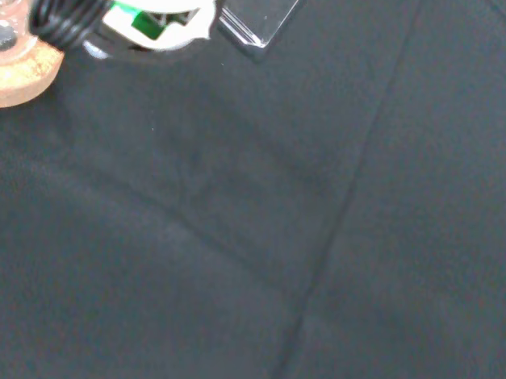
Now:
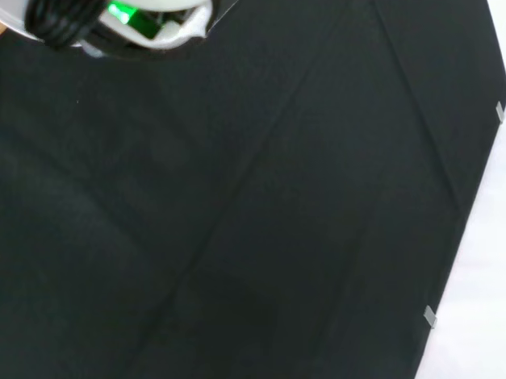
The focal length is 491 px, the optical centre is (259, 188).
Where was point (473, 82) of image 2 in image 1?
out of view
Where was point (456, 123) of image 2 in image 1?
out of view
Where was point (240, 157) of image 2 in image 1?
[341, 171]
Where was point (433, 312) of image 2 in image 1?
out of view
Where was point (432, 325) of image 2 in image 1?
out of view
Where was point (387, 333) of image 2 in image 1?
out of view
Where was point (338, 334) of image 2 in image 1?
out of view
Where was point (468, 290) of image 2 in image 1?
out of view
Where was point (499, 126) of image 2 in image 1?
out of view
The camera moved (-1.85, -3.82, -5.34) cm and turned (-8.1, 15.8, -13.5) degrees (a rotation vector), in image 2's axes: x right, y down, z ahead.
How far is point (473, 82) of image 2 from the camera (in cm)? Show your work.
Same point in image 1: out of view, so can't triangulate
Depth ≈ 84.5 cm
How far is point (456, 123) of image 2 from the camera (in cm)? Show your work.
Same point in image 1: out of view, so can't triangulate
Depth ≈ 80.4 cm
